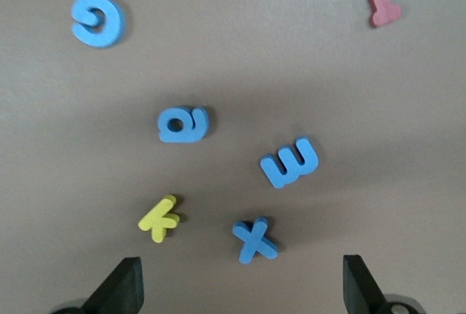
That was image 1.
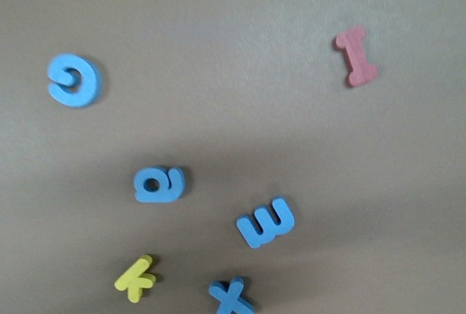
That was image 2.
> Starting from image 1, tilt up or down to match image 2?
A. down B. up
B
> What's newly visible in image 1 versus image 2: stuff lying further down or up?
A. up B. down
B
